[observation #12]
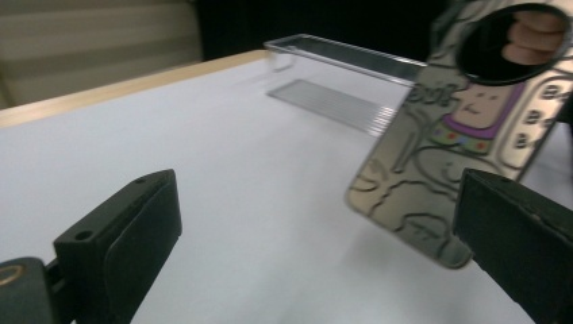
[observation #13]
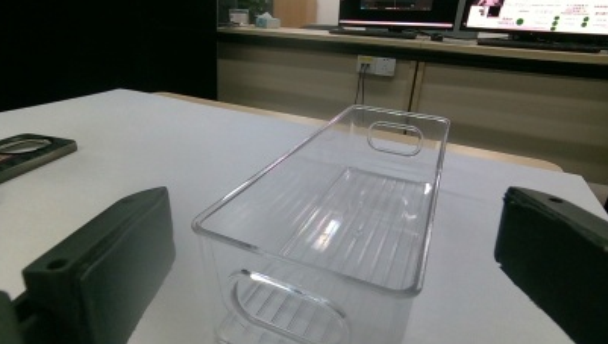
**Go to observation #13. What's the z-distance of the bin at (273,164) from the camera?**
20.1cm.

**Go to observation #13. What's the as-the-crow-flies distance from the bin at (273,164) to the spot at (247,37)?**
139.5cm.

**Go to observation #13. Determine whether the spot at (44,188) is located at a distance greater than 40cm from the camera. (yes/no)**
No.

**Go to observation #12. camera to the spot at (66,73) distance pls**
129.0cm.

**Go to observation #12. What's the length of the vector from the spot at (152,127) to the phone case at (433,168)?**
29.4cm.

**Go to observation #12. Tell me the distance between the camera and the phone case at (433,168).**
17.2cm.

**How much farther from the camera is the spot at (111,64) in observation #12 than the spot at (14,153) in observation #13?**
107.2cm.

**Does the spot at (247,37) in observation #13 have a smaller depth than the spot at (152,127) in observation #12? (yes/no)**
No.

